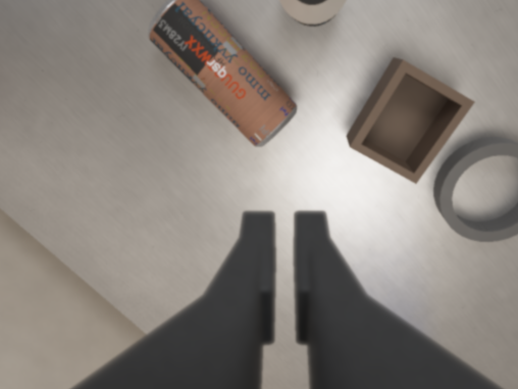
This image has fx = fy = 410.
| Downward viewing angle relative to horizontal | 68 degrees |
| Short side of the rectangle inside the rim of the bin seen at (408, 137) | 0.05 m |
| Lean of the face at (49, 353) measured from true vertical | 0 degrees |
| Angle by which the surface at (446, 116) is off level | 90 degrees |
